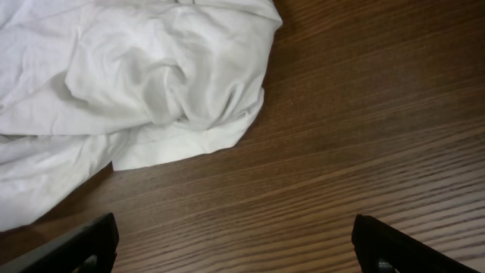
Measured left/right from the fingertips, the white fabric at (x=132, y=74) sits 9.8 cm to the left.
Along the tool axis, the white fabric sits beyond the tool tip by 14.9 cm.
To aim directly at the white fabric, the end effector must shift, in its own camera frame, up.
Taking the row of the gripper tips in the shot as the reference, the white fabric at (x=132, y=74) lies above it.
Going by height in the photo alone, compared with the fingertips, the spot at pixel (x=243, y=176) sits higher.
